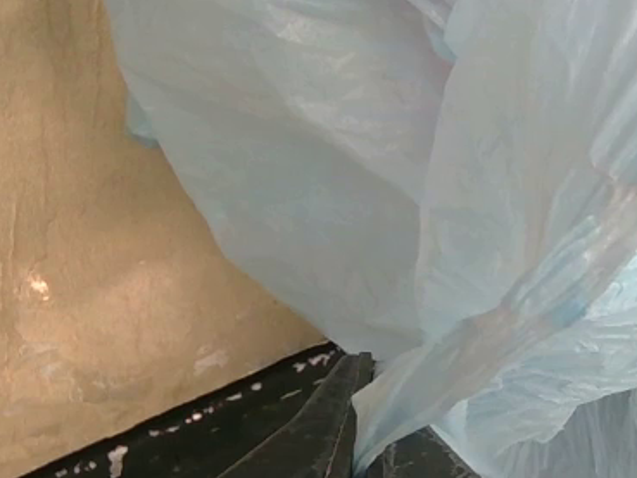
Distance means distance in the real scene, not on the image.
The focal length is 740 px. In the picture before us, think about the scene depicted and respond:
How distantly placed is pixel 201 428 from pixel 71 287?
2.66 inches

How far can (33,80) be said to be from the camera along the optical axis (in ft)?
0.722

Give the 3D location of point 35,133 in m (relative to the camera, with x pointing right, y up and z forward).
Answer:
(-0.080, 0.030, 0.223)

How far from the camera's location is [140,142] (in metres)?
0.237

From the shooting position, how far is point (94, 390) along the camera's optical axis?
0.247m

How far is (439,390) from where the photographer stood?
4.15 inches

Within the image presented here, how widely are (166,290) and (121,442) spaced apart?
5.3cm

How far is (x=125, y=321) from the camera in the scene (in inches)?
9.73

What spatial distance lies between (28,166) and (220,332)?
8.2 centimetres

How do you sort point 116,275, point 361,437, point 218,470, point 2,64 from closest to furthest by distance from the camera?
point 361,437 < point 2,64 < point 116,275 < point 218,470

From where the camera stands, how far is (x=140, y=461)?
25.7cm

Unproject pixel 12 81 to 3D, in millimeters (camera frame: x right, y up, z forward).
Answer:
(-84, 43, 218)

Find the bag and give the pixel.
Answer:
(568, 90)

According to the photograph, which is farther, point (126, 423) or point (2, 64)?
point (126, 423)

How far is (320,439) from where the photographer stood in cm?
9.9

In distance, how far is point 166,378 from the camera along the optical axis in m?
0.258

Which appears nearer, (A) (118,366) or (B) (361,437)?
(B) (361,437)
